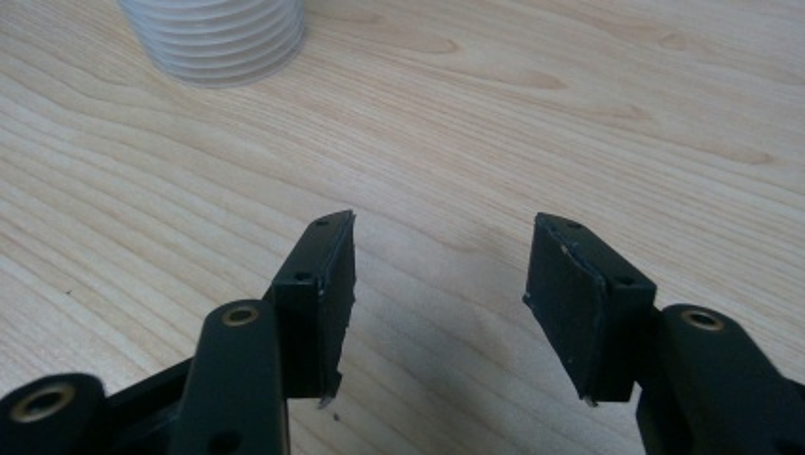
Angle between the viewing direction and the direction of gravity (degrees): 31
